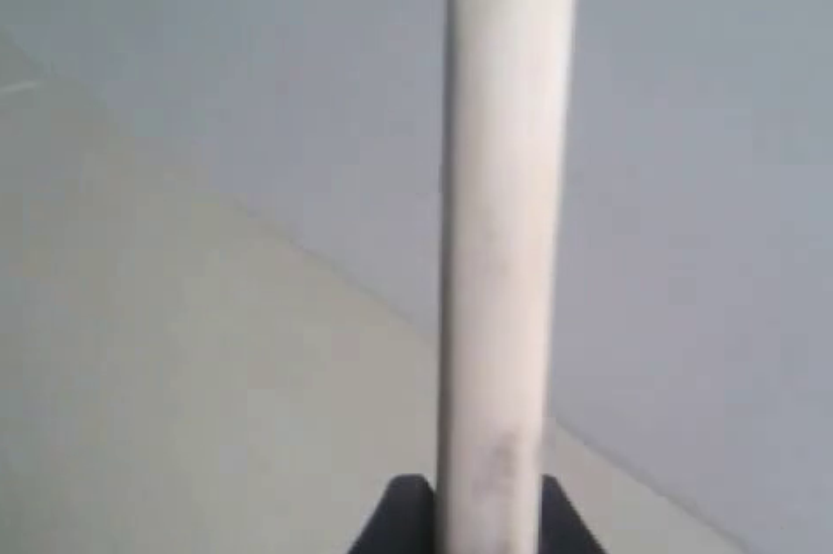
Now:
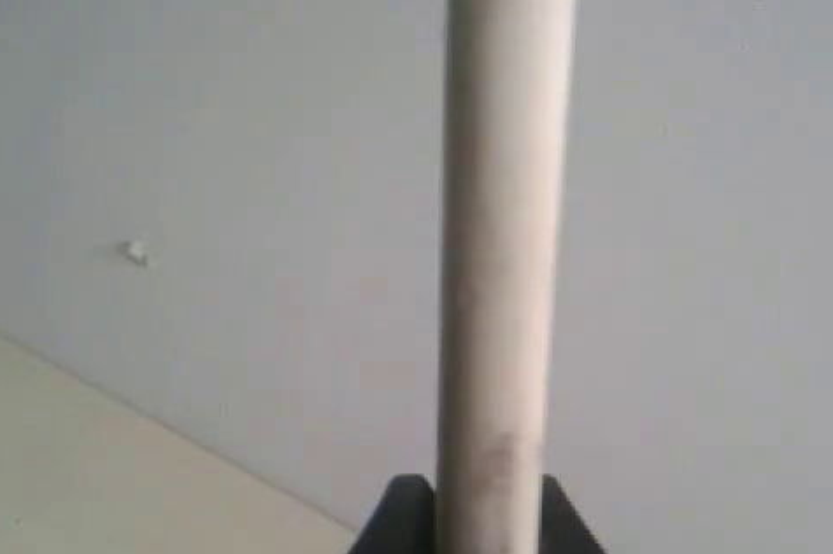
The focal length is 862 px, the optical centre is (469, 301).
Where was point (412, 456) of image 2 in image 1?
[759, 423]
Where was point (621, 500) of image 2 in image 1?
out of view
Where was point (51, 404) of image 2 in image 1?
[362, 342]
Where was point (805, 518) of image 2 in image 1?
out of view
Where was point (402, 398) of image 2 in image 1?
[743, 346]
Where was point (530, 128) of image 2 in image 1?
moved
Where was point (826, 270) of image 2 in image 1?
out of view
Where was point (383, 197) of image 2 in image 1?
[714, 68]
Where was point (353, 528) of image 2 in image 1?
[683, 507]
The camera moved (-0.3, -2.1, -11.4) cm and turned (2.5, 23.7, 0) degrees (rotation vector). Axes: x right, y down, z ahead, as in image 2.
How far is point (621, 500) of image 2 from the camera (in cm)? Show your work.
In image 1: out of view, so can't triangulate
Estimated depth ≈ 51.1 cm
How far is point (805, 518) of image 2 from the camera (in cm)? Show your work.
In image 1: out of view, so can't triangulate
Estimated depth ≈ 47.3 cm
